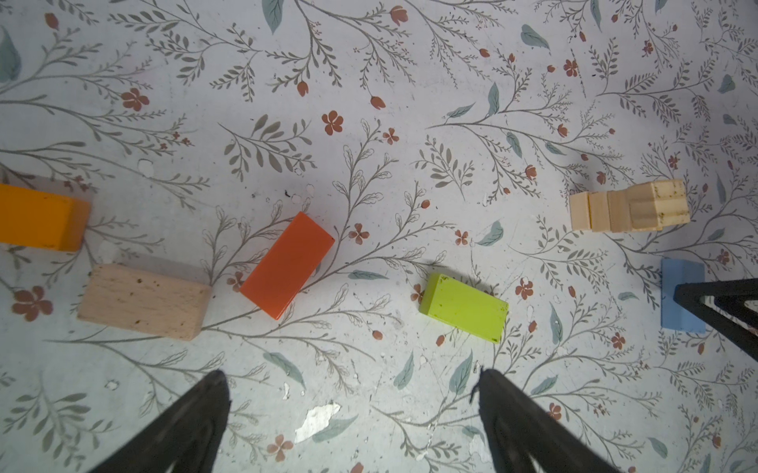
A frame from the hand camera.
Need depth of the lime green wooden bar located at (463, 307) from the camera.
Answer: roughly 19.1 centimetres
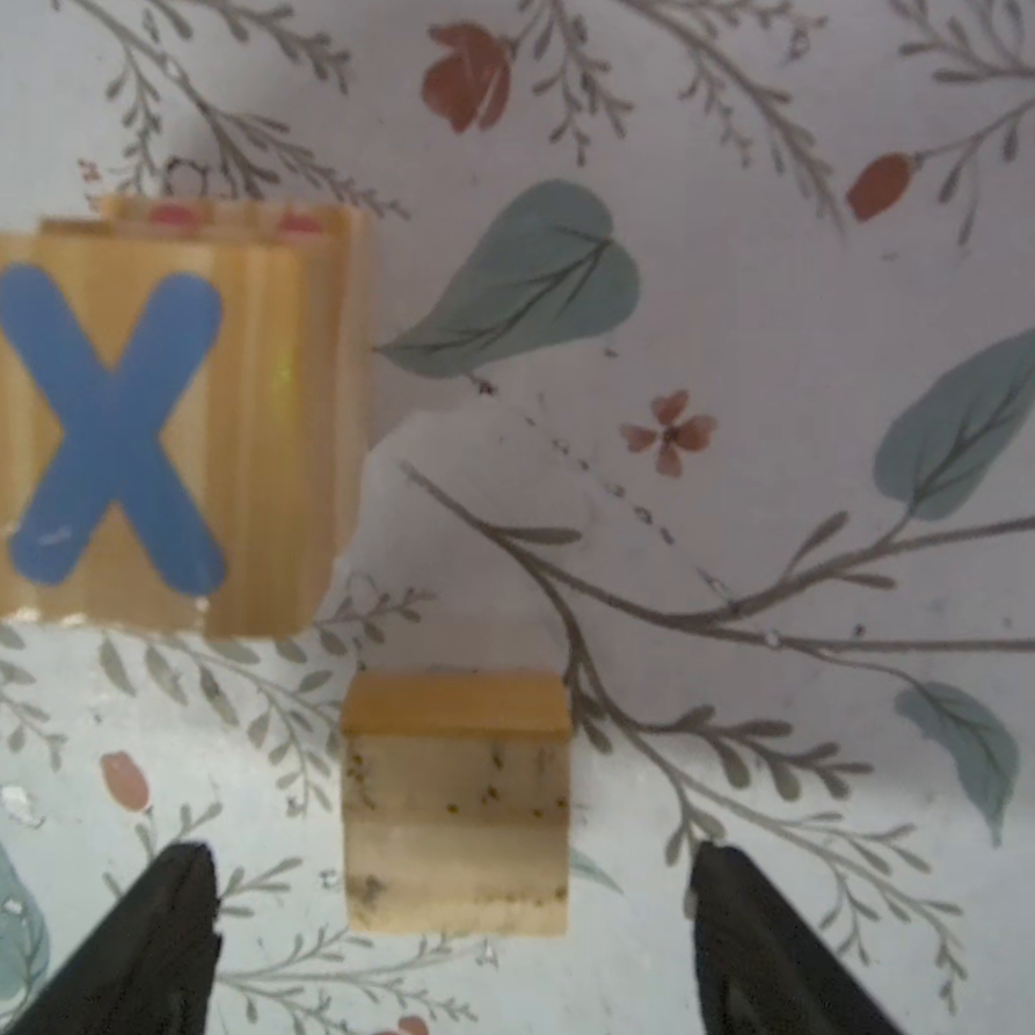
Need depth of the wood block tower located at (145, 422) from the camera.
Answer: roughly 6.1 centimetres
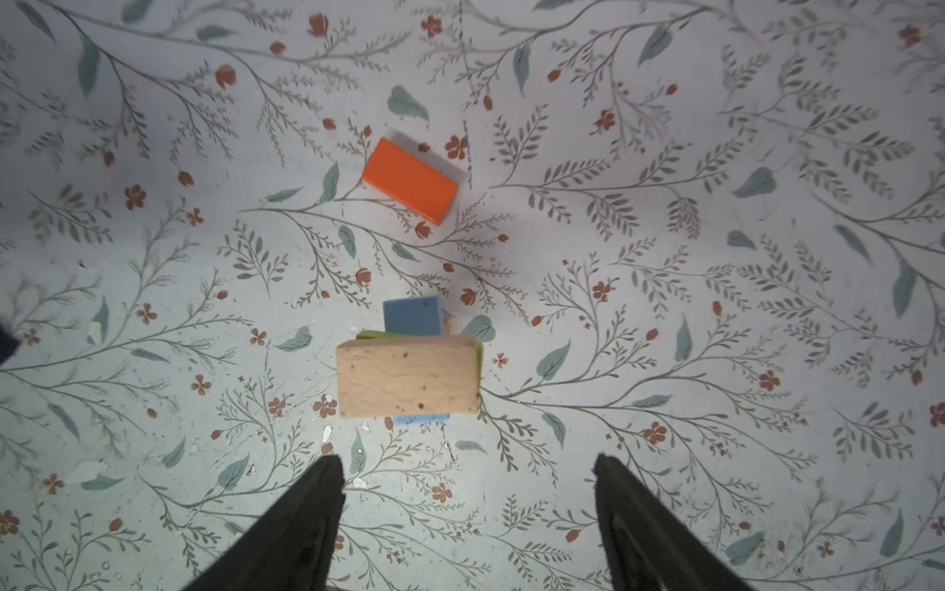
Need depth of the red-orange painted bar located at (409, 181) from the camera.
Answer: roughly 22.4 centimetres
